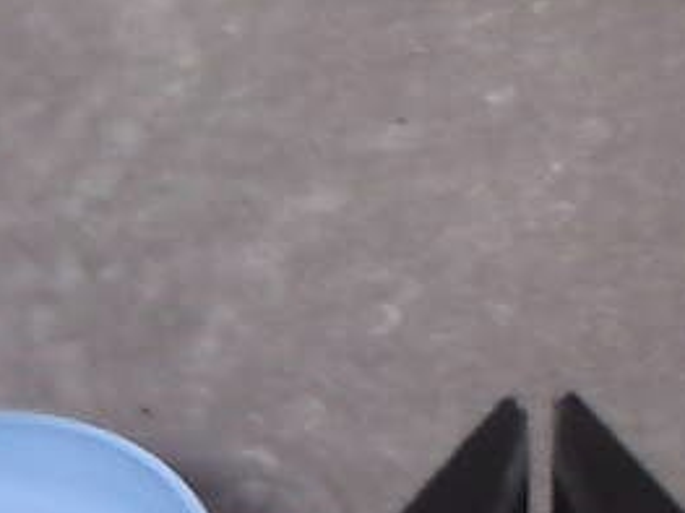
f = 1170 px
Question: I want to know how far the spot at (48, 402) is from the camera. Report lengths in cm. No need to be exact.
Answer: I'd estimate 38 centimetres.

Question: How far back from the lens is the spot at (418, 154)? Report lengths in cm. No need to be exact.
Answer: The spot at (418, 154) sits about 45 centimetres away.

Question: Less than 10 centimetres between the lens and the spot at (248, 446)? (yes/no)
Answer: No

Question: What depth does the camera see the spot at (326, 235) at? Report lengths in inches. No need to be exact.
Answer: 16 inches or so.

